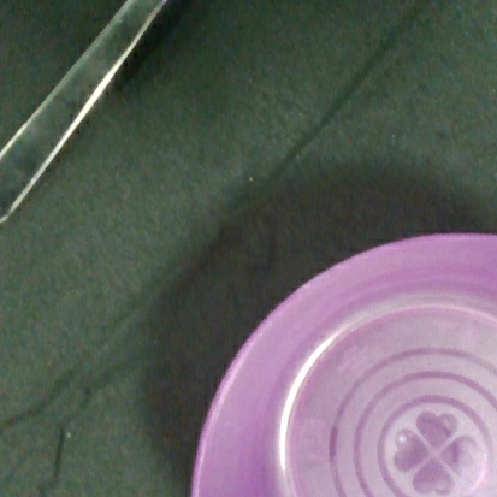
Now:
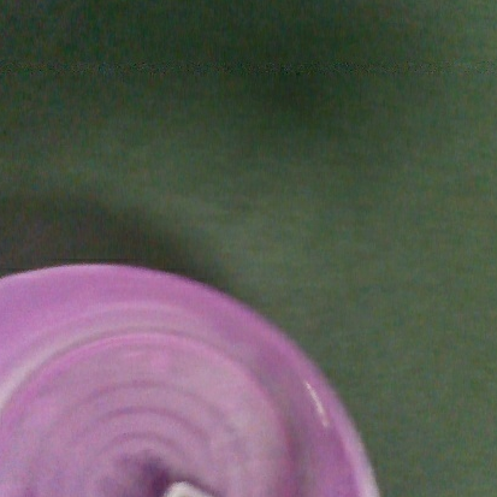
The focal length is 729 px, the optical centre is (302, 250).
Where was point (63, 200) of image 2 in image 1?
[403, 170]
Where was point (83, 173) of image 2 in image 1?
[426, 149]
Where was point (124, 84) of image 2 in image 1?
[480, 73]
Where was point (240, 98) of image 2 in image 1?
out of view
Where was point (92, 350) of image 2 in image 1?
[410, 313]
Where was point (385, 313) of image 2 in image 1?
out of view
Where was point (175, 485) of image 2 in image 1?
[469, 451]
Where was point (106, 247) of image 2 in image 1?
[435, 220]
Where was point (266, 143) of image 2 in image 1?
out of view
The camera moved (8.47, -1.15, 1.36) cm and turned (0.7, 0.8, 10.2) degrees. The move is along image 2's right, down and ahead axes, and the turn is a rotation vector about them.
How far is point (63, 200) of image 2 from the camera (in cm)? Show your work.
In image 1: (403, 170)
Lens distortion: small
With the camera's turn undone = (403, 170) rotated by (-0.7, -0.8, -10.2) degrees = (378, 163)
Shift in x = 378 - 63 = 315 px
Pixels from centre = 378 - 302 = 76 px
Depth = (focal length * move right - pixels from centre * move ahead) / shift = (729 * 8.47 - 76 * 1.36) / 315 = (6174.63 - 103.36) / 315 = 6071.27 / 315 = 19.3 cm
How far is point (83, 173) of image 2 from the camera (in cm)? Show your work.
In image 1: (426, 149)
Lens distortion: small
With the camera's turn undone = (426, 149) rotated by (-0.7, -0.8, -10.2) degrees = (396, 139)
Shift in x = 396 - 83 = 313 px
Pixels from centre = 396 - 302 = 94 px
Depth = (focal length * move right - pixels from centre * move ahead) / shift = (729 * 8.47 - 94 * 1.36) / 313 = (6174.63 - 127.84) / 313 = 6046.79 / 313 = 19.3 cm
